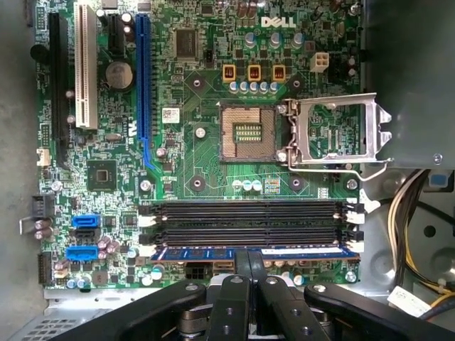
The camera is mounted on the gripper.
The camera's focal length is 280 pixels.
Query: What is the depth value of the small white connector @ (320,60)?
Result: approximately 20.1 cm
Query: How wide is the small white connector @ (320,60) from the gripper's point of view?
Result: approximately 1.3 cm
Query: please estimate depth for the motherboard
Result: approximately 21.2 cm
